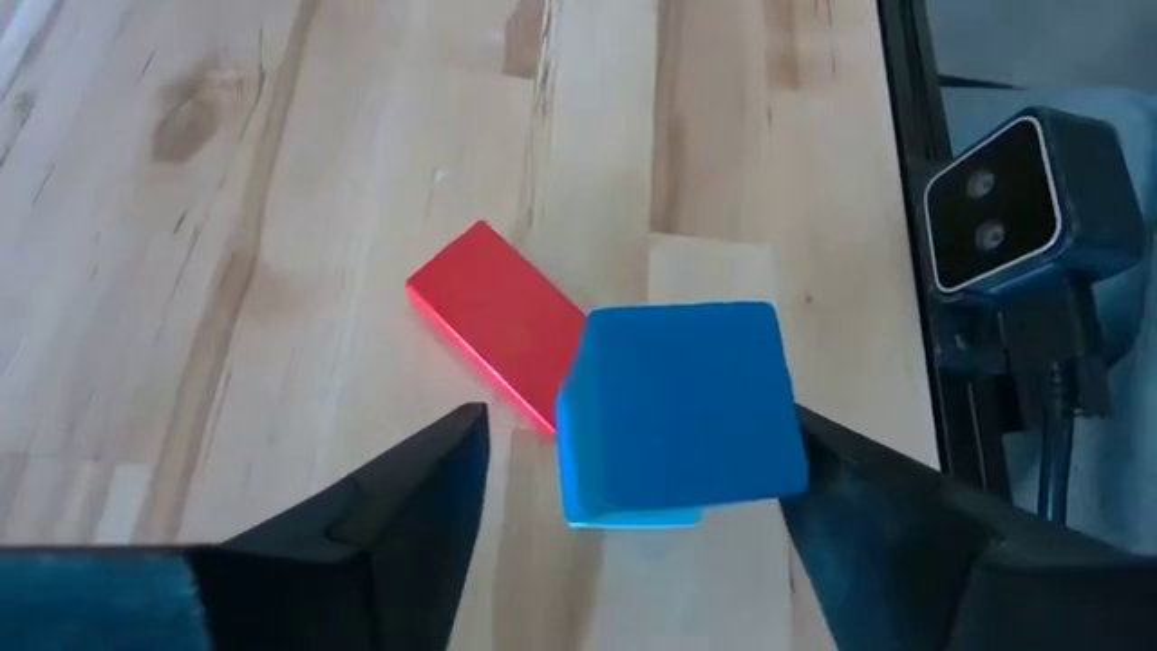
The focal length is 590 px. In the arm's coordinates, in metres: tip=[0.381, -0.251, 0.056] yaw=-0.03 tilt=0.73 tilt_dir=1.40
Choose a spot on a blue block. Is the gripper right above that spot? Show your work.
Blue block: at (680, 440)
Spot straight below the gripper: (636, 432)
Error right in the image ~ 0.000 m
Error up in the image ~ -0.006 m
Image right, in the arm's axes = (cos(yaw), sin(yaw)) = (cos(-0.03), sin(-0.03)) = (1.000, -0.030)
Image up, in the arm's axes = (-sin(yaw), cos(yaw)) = (0.030, 1.000)
Move = error right * image right + error up * image up = 0.000 * (1.000, -0.030) + (-0.006) * (0.030, 1.000) = (0.000, -0.006) m
Target = tip + move = (0.381, -0.251) + (0.000, -0.006) = (0.381, -0.257) m
Length of the move = sqrt(0.000**2 + (-0.006)**2) = 0.006 m
Lined up (within 0.02 m)? 0.006 < 0.02, so yes
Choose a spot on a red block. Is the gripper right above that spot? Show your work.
Red block: at (479, 290)
Spot straight below the gripper: (636, 432)
Error right in the image ~ -0.035 m
Error up in the image ~ 0.050 m
Image right, in the arm's axes = (cos(yaw), sin(yaw)) = (cos(-0.03), sin(-0.03)) = (1.000, -0.030)
Image up, in the arm's axes = (-sin(yaw), cos(yaw)) = (0.030, 1.000)
Move = error right * image right + error up * image up = -0.035 * (1.000, -0.030) + 0.050 * (0.030, 1.000) = (-0.034, 0.051) m
Target = tip + move = (0.381, -0.251) + (-0.034, 0.051) = (0.347, -0.200) m
Length of the move = sqrt((-0.034)**2 + 0.051**2) = 0.061 m
Lined up (within 0.02 m)? 0.061 >= 0.02, so no
